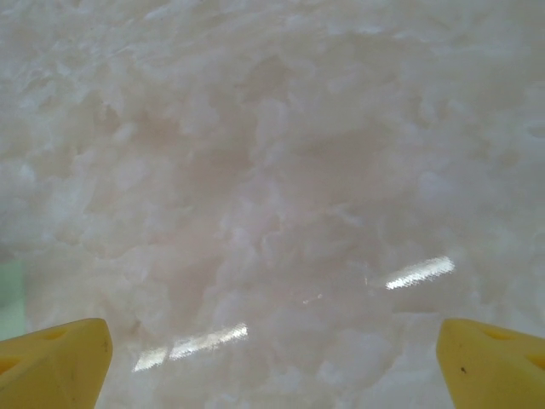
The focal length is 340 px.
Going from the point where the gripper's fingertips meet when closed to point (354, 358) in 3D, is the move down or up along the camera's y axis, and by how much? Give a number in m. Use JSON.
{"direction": "down", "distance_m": 0.046}

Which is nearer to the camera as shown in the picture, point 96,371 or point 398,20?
point 96,371

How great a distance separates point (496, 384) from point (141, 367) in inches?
7.44

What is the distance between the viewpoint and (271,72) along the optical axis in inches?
8.66

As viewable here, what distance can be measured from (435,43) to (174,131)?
175mm

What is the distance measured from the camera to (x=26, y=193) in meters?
0.236

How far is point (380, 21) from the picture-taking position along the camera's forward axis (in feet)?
0.700

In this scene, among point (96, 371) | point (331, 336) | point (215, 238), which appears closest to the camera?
point (96, 371)

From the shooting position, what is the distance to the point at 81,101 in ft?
0.795

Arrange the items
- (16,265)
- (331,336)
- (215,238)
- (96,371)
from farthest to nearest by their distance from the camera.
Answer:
(16,265), (215,238), (331,336), (96,371)

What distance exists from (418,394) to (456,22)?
0.217m

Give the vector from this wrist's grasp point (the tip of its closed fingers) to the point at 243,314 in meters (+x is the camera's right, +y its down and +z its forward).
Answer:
(-0.017, 0.026, 0.101)

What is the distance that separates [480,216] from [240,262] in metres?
0.138

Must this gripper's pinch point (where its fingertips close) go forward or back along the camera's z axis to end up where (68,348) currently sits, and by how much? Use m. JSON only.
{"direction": "back", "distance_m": 0.017}

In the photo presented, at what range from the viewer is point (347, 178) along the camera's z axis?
199 mm

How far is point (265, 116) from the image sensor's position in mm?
215

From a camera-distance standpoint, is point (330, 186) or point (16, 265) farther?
point (16, 265)

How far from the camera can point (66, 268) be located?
0.720 ft

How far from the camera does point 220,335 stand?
0.637ft

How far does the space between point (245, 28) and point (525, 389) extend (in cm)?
23.9

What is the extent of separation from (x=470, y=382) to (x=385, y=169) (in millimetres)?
134

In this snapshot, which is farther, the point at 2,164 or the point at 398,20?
the point at 2,164

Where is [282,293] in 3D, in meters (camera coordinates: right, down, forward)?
(0.005, 0.049, 0.193)

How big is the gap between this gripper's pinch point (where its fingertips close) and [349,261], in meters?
0.106

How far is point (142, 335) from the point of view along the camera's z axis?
202 mm

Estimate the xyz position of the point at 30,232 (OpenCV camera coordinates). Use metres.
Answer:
(-0.168, 0.017, 0.230)

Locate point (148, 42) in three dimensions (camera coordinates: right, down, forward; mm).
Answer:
(-90, -121, 242)
